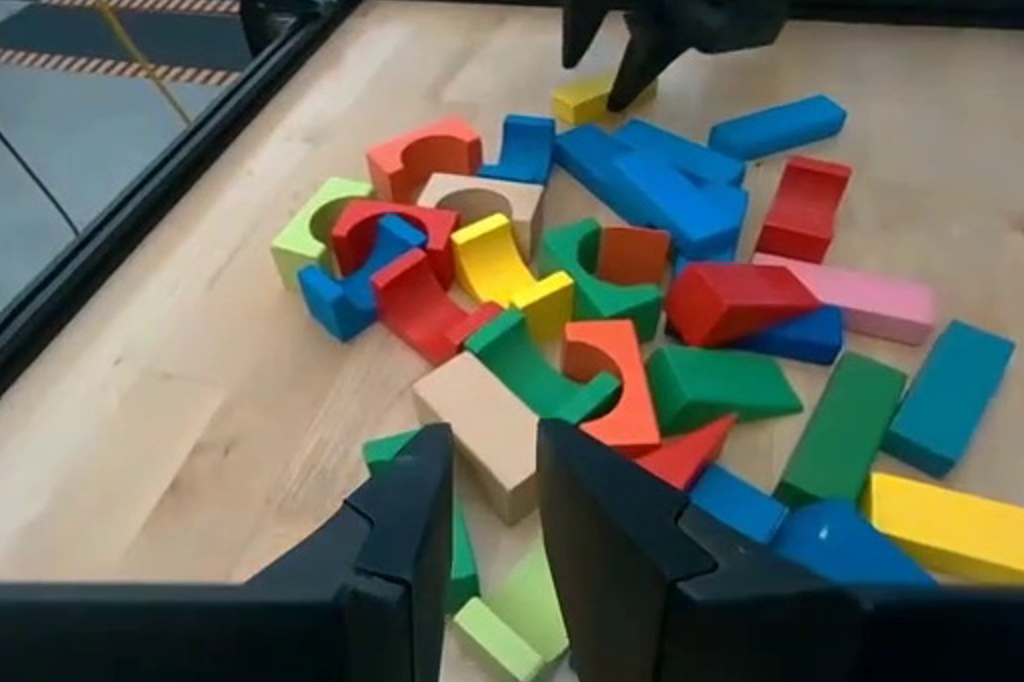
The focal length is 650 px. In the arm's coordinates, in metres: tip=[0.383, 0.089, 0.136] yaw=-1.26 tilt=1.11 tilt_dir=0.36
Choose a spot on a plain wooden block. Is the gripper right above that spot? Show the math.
Plain wooden block: at (465, 401)
Where the gripper would land: (502, 675)
Offset right in the picture ~ -0.007 m
Offset up in the picture ~ 0.098 m
Picture right, in the arm's axes = (cos(yaw), sin(yaw)) = (cos(-1.26), sin(-1.26)) = (0.306, -0.952)
Picture up, in the arm's axes = (-sin(yaw), cos(yaw)) = (0.952, 0.306)
Move = offset right * picture right + offset up * picture up = -0.007 * (0.306, -0.952) + 0.098 * (0.952, 0.306) = (0.091, 0.037) m
New position = tip + move = (0.383, 0.089) + (0.091, 0.037) = (0.474, 0.126) m
Distance to move = sqrt(0.091**2 + 0.037**2) = 0.098 m
Lined up (within 0.02 m)? 0.098 >= 0.02, so no
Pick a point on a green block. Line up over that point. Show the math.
Green block: at (825, 473)
Where the gripper would land: (502, 675)
Offset right in the picture ~ 0.123 m
Offset up in the picture ~ 0.069 m
Picture right, in the arm's axes = (cos(yaw), sin(yaw)) = (cos(-1.26), sin(-1.26)) = (0.306, -0.952)
Picture up, in the arm's axes = (-sin(yaw), cos(yaw)) = (0.952, 0.306)
Move = offset right * picture right + offset up * picture up = 0.123 * (0.306, -0.952) + 0.069 * (0.952, 0.306) = (0.103, -0.096) m
New position = tip + move = (0.383, 0.089) + (0.103, -0.096) = (0.486, -0.007) m
Distance to move = sqrt(0.103**2 + (-0.096)**2) = 0.141 m
Lined up to begin with (within 0.02 m)? 0.141 >= 0.02, so no
